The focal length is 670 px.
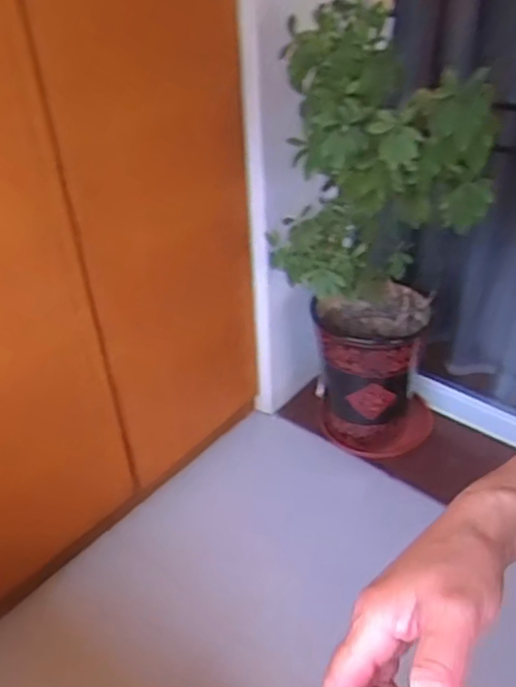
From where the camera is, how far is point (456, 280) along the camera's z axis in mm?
1719

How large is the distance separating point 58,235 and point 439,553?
43.45 inches

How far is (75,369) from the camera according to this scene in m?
1.398

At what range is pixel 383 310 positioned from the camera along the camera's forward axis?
169.3 centimetres

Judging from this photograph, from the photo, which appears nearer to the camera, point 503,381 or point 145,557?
point 145,557

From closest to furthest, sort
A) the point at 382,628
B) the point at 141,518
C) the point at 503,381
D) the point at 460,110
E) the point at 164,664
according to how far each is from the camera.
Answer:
the point at 382,628 → the point at 460,110 → the point at 164,664 → the point at 141,518 → the point at 503,381

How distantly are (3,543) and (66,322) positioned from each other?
19.09 inches

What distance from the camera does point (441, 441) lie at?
1722 millimetres

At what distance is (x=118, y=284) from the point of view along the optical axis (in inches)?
57.05

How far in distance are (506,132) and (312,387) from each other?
884mm

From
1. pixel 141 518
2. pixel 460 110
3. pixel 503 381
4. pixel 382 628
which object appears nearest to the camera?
pixel 382 628

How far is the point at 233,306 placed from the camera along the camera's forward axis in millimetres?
1596

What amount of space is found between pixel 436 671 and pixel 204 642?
1330 millimetres

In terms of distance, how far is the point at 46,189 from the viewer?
118.4 centimetres

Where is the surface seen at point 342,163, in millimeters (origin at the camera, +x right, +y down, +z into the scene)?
(141, -300, 1133)

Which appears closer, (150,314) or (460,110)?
(460,110)

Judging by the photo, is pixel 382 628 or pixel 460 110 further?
pixel 460 110

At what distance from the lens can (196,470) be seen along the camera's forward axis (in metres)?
1.683

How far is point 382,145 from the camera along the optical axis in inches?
41.72

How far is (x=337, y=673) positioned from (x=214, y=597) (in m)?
1.315

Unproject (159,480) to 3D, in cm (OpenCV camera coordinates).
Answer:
(-24.7, 34.3, 164.5)

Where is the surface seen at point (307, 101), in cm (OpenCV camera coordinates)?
(8.4, -41.4, 116.1)

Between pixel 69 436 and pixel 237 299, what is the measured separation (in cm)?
50.2
